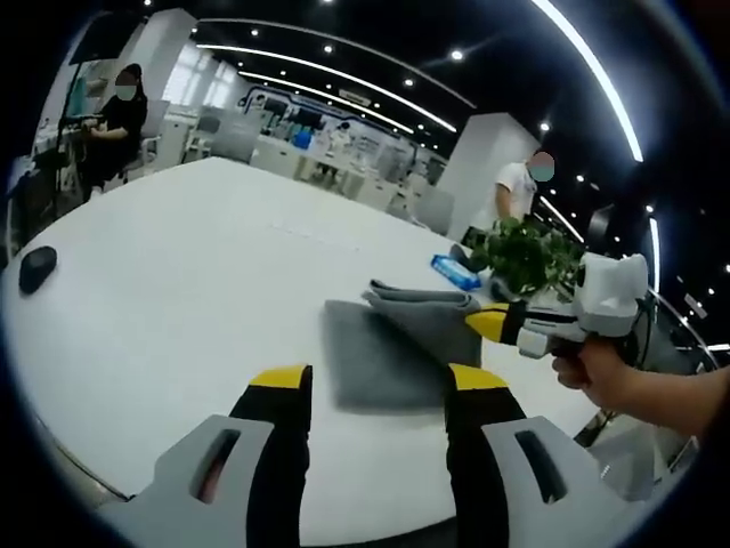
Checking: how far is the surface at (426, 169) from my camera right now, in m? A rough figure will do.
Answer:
around 5.65 meters
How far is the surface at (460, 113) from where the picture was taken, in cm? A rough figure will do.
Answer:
around 417 centimeters
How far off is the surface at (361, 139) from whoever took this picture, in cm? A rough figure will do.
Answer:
around 532 centimeters
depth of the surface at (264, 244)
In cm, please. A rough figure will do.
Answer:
around 44 centimeters
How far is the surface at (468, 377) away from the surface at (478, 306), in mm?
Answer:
around 180 millimeters
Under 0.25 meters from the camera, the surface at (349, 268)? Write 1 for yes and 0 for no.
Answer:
0
